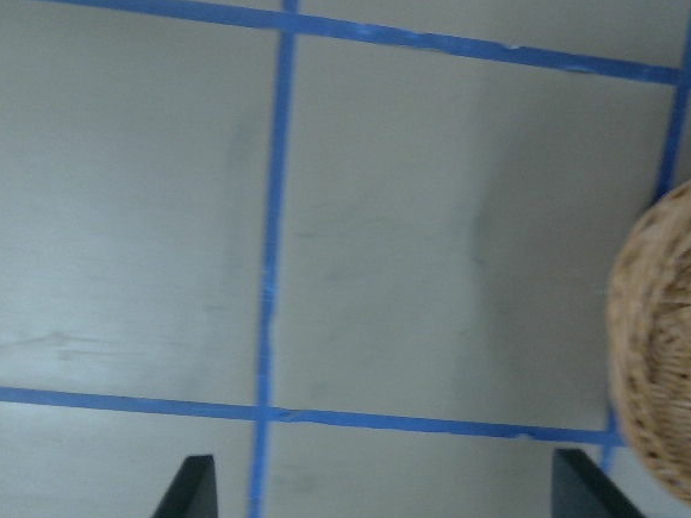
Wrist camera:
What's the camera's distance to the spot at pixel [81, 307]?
333 millimeters
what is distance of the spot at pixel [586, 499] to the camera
125 millimeters
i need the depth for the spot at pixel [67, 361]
340 millimeters
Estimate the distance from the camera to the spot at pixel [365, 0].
305 millimeters
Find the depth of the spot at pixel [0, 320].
331 millimeters
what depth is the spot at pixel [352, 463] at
370 millimeters
